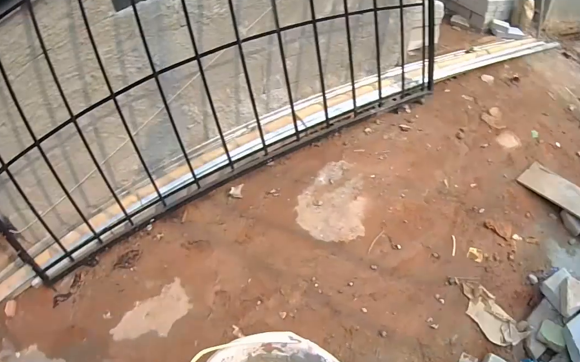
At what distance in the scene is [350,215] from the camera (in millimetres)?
1797

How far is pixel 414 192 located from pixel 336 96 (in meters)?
0.86

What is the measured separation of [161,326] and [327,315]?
82.0 cm

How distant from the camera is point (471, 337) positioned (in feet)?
4.26

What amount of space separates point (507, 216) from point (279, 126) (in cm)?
154.4

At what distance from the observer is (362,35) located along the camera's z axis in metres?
2.26

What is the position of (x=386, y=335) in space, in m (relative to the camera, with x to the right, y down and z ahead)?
(0.426, 0.688, 1.370)

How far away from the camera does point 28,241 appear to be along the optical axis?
1729 millimetres

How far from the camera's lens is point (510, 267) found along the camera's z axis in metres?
1.55

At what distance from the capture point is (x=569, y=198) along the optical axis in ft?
5.62

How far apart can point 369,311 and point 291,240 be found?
0.56 metres

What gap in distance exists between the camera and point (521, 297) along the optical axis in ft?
4.59

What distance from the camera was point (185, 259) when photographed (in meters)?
1.75

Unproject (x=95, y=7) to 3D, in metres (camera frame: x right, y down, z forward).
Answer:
(-0.966, -0.881, 1.314)

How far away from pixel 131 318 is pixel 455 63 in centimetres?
331.4

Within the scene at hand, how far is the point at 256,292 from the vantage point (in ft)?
5.14

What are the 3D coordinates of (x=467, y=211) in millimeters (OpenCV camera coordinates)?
(1027, 152, 1791)
